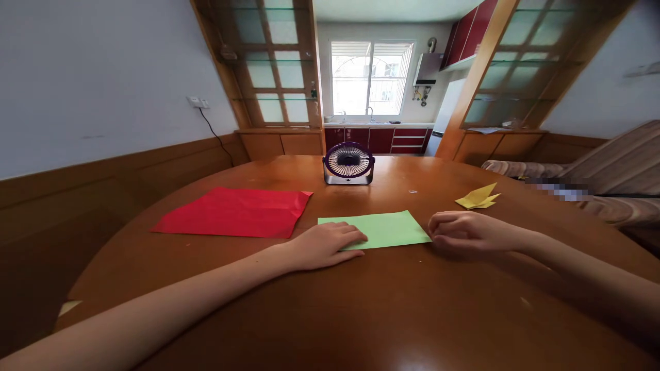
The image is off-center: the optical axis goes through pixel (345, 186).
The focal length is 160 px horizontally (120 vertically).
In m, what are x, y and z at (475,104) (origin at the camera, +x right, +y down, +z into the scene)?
(1.304, -1.090, 1.645)

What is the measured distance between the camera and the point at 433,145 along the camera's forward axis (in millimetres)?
2587

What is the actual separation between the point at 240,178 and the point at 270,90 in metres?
1.665

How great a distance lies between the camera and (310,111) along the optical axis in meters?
1.756

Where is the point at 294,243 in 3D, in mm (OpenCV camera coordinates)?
(-74, 111, 242)

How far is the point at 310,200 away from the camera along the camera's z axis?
0.443 m

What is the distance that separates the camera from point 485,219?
250 mm

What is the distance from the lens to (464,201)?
43.2 cm

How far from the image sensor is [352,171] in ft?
1.742

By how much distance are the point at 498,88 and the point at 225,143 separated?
2.704 metres

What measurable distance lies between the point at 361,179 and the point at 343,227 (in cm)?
32.6

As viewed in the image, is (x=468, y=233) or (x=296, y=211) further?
(x=296, y=211)

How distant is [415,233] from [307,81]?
198.6 centimetres

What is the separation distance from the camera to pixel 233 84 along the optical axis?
1.575 meters

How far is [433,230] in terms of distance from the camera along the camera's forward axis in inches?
11.69

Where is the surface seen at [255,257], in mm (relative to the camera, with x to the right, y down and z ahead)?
(-120, 126, 221)

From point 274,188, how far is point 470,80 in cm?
224.3

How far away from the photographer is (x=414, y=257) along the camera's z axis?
276 millimetres

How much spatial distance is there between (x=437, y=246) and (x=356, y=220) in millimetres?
159
